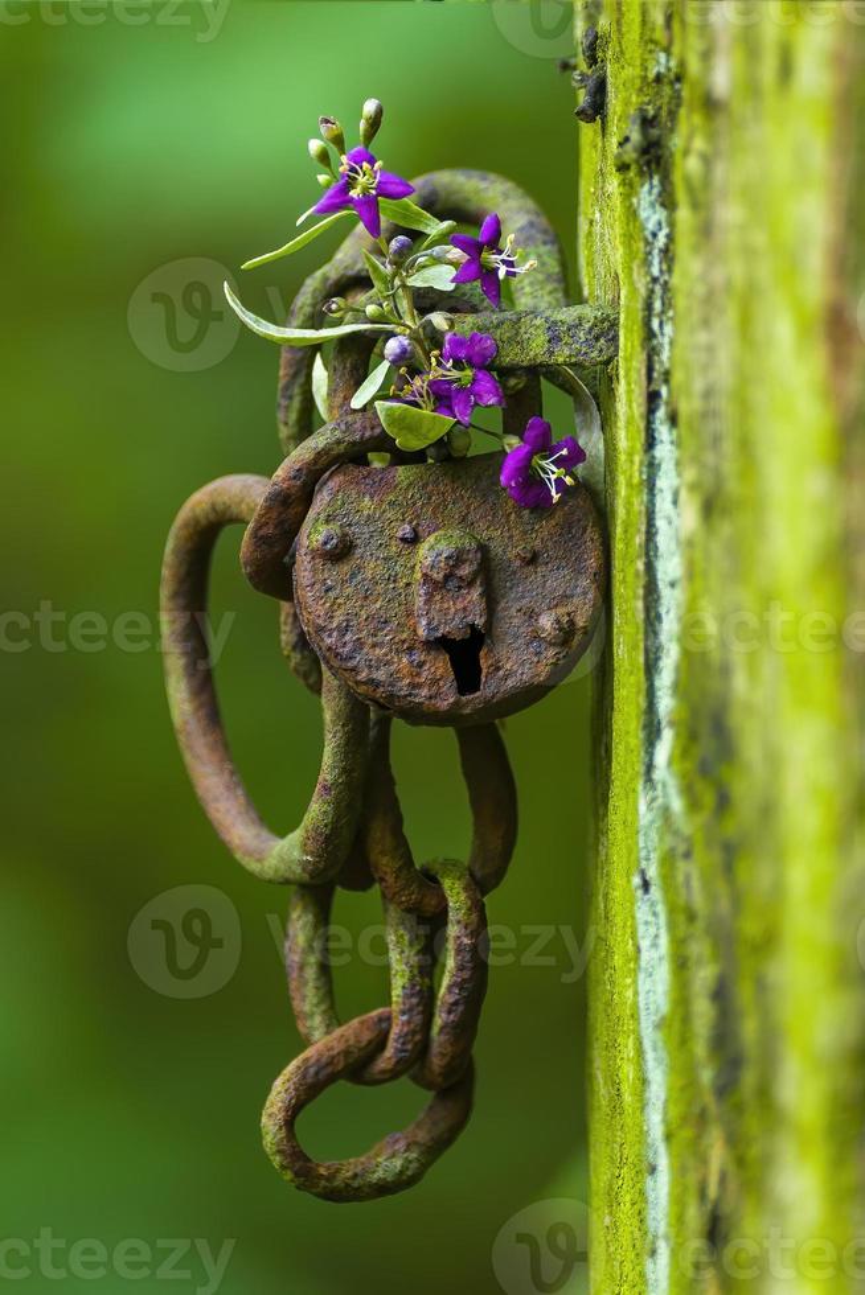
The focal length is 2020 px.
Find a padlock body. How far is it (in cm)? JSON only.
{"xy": [447, 587], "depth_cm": 32.7}
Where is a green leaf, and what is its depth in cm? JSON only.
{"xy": [296, 332], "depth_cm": 33.3}
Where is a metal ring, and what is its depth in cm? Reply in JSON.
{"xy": [205, 722], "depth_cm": 40.3}
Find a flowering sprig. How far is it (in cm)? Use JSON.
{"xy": [415, 337], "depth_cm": 32.4}
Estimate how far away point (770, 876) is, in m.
0.255
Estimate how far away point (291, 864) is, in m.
0.366
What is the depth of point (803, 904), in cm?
24.9
